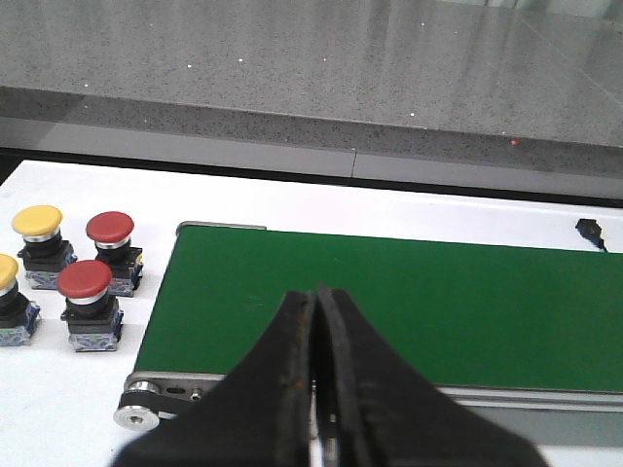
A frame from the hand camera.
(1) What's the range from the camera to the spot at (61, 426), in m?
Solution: About 0.34 meters.
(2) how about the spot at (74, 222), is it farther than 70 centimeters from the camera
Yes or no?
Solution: No.
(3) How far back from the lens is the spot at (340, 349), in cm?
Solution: About 9 centimeters.
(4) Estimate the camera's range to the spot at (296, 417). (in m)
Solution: About 0.06 meters.
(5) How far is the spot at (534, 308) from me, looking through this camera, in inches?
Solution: About 15 inches.
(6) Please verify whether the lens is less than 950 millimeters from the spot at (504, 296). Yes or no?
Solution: Yes.
